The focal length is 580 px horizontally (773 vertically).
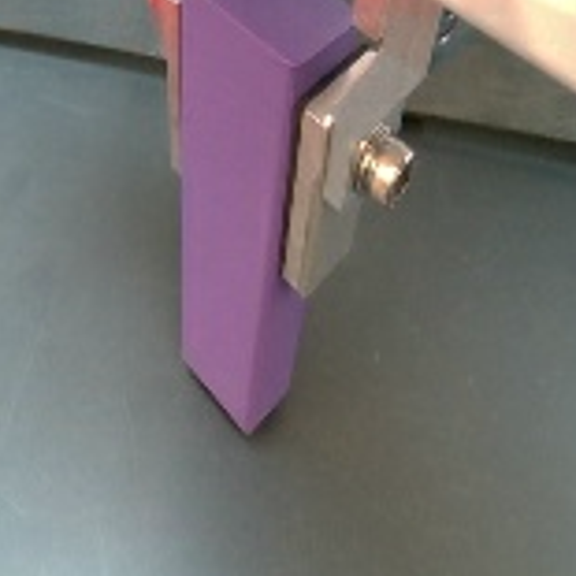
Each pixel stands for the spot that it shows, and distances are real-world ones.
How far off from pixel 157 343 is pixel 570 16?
0.524 feet

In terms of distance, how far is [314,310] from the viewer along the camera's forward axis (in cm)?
21.8

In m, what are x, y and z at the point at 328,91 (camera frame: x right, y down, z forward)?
(0.007, -0.028, 0.113)

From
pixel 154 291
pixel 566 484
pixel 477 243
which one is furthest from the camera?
pixel 477 243

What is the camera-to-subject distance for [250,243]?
0.138 metres

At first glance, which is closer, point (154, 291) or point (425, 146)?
point (154, 291)

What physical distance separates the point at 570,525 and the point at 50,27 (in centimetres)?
26.8

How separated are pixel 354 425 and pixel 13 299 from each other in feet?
0.419

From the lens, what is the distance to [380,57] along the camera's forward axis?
109 mm

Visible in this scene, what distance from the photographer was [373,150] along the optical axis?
4.48 inches

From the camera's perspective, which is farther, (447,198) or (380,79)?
(447,198)

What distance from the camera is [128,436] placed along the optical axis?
7.20 inches

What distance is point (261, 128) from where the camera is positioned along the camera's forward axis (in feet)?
0.392

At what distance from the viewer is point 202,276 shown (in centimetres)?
16.1

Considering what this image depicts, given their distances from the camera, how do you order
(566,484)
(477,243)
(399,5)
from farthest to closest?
1. (477,243)
2. (566,484)
3. (399,5)

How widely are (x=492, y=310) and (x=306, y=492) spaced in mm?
93

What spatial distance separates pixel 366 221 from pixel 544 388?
8.0cm

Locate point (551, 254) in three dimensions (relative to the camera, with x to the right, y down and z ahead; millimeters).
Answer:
(104, -10, 245)

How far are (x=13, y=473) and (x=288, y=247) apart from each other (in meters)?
0.107

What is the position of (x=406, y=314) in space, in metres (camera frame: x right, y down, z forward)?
(0.043, 0.007, 0.222)

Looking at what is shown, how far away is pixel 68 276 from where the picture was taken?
0.213m

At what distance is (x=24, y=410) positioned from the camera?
0.183 metres

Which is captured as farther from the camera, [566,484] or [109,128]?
[109,128]
